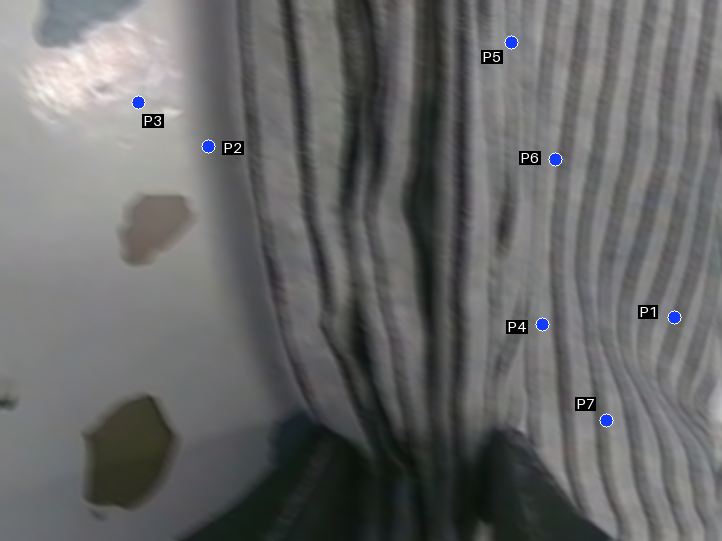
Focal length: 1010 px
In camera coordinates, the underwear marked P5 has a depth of 13 cm.
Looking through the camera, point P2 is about 13 cm away.
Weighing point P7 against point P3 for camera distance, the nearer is point P3.
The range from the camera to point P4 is 15 cm.
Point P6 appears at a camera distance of 14 cm.
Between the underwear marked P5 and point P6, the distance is 2 cm.
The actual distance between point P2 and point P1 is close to 9 cm.
